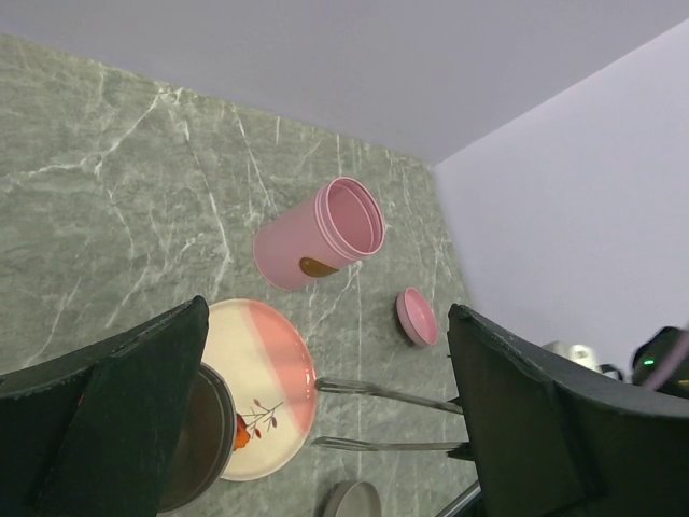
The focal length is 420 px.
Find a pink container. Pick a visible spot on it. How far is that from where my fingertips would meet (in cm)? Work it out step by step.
Where the fingertips would meet: pixel (326, 311), depth ≈ 14.9 cm
Pink container: pixel (334, 228), depth ≈ 49.4 cm
Ahead = object depth − fingertip depth = 49.4 − 14.9 = 34.5 cm
Right of the fingertips ≈ -0.4 cm
Down from the fingertips ≈ -5.5 cm
Total distance = √(ahead² + right² + down²) = √(34.5² + (-0.4)² + (-5.5)²) = 34.9 cm
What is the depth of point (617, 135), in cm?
84.2
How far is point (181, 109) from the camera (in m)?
0.591
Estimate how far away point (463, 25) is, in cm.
65.0
